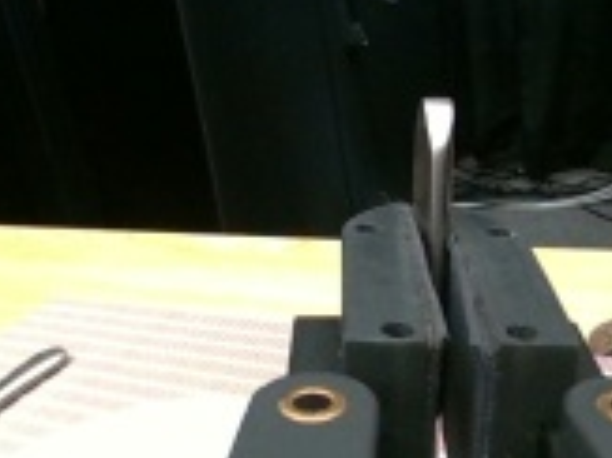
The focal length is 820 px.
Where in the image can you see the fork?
(433, 155)

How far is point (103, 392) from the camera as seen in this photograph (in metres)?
0.398

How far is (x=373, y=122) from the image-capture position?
1.655m

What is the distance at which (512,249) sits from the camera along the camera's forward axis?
0.310 ft

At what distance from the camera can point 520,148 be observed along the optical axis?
2056 millimetres

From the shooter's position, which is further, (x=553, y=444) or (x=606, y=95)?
(x=606, y=95)

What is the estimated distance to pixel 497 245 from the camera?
9.6 centimetres

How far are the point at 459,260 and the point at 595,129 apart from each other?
1.974 metres

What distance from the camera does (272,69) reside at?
1539mm

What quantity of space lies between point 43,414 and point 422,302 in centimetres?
34.4

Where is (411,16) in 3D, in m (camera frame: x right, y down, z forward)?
(0.236, -0.472, 1.802)

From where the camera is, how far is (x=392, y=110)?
1728mm

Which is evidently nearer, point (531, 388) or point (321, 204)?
point (531, 388)

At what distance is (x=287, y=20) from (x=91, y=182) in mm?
485

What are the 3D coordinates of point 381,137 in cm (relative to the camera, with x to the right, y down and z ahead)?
(15.8, -19.0, 168.3)

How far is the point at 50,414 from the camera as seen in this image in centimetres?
39.0

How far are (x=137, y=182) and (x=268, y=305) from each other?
1.195 meters

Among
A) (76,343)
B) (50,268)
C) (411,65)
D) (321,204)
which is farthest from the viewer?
(411,65)
